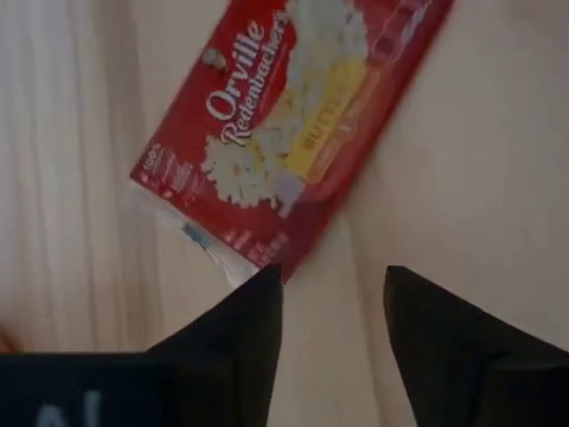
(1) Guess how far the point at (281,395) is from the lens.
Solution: About 19.9 cm.
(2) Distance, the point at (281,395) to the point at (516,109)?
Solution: About 18.4 cm.
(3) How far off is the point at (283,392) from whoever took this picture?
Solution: About 19.9 cm.
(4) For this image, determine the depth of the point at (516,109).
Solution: About 17.5 cm.
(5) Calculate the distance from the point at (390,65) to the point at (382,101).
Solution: About 1.8 cm.
